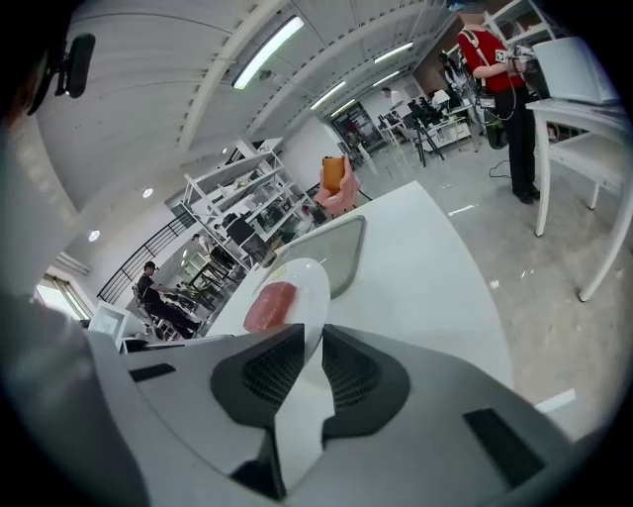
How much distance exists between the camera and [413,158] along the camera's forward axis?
2.540 m

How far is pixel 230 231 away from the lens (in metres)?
0.520

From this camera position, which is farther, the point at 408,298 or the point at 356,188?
the point at 356,188

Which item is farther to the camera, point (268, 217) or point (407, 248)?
point (268, 217)

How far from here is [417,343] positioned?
120 millimetres

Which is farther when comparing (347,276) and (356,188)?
(356,188)

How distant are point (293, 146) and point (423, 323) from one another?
6.446 metres

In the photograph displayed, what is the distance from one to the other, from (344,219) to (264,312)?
374 millimetres

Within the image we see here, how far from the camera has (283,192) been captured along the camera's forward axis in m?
2.856

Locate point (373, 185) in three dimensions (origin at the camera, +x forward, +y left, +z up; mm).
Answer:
(2864, -1187, 1330)

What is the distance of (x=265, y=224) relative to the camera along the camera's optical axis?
2.389m

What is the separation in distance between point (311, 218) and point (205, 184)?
215.4 cm

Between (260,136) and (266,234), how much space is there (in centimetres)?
332.7

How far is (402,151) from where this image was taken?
3465 mm

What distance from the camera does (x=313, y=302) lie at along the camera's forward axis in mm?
129

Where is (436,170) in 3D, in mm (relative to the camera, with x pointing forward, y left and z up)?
(1730, -1802, 1181)

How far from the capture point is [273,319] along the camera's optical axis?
0.447 ft
